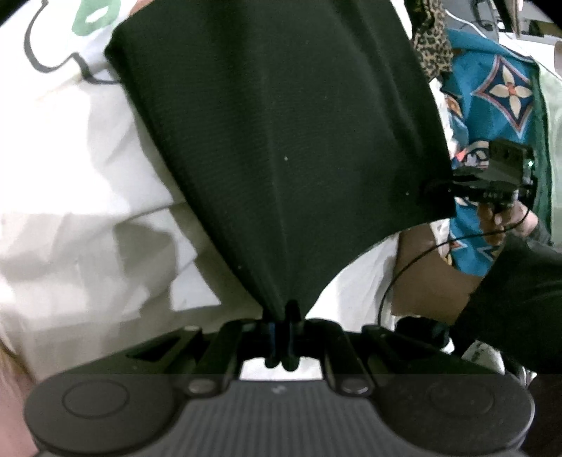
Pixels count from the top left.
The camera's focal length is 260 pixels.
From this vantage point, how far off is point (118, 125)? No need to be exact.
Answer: Its depth is about 10cm.
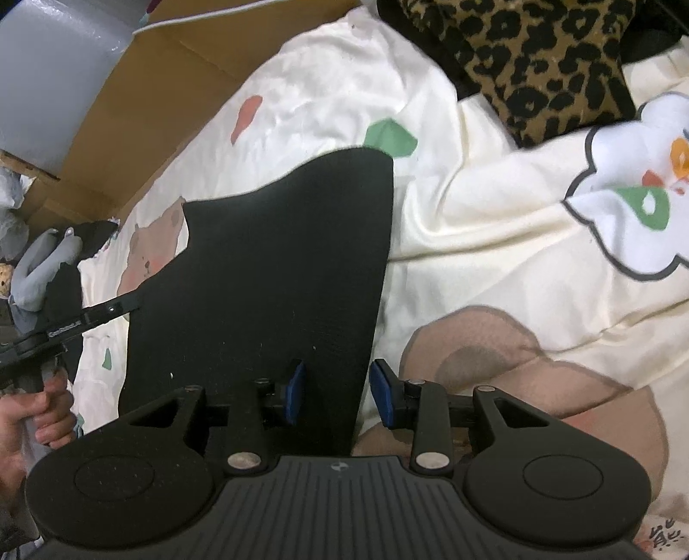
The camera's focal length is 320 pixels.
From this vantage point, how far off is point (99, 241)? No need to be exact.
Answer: Its depth is about 62cm.
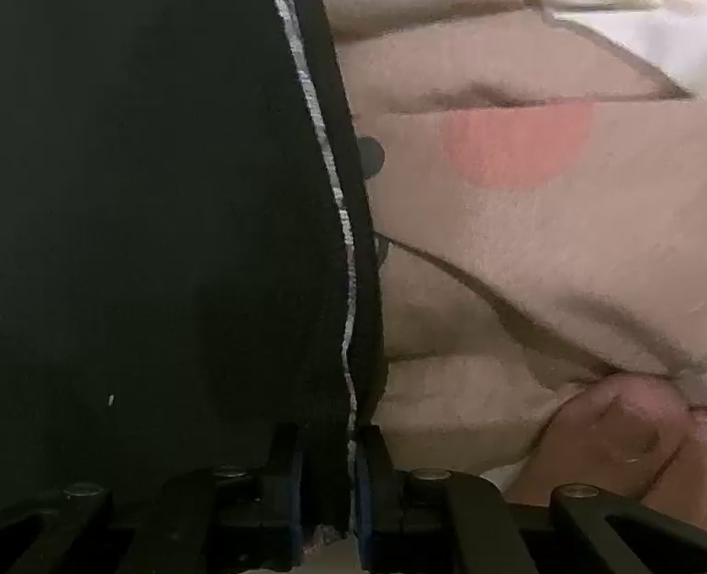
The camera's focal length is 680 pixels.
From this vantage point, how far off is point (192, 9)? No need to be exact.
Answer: Its depth is about 17cm.
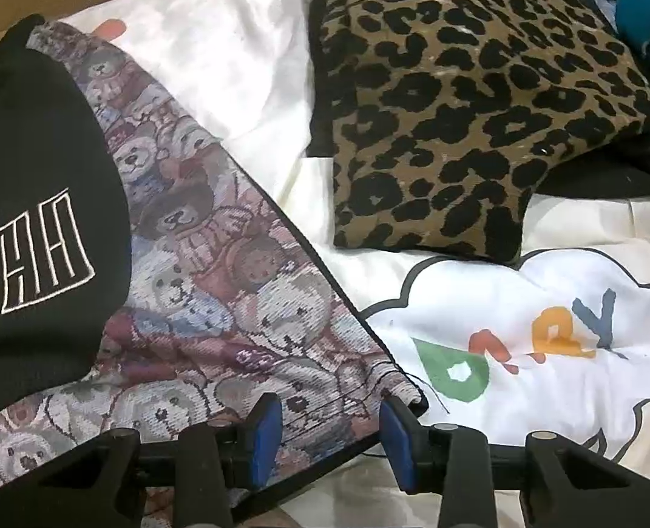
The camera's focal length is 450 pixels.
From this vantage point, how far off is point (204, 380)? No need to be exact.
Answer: Its depth is about 17cm.
